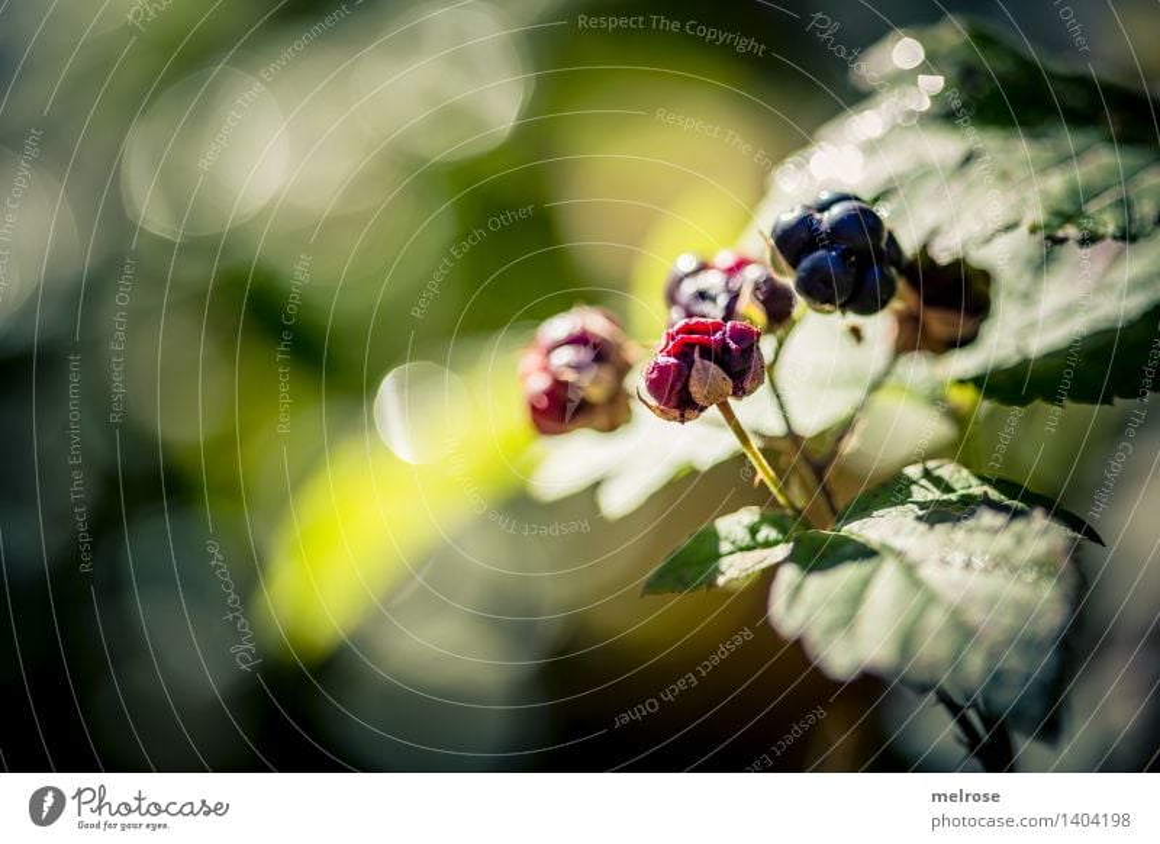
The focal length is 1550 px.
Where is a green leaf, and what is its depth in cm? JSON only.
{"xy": [938, 593], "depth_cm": 15.6}
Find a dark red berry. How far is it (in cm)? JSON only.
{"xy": [703, 367], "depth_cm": 15.2}
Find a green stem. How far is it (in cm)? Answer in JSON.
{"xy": [801, 447], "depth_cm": 17.2}
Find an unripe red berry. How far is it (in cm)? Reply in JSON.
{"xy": [577, 373], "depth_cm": 18.2}
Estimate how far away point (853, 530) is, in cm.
15.5
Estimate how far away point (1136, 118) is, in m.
0.181
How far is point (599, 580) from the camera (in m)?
0.229
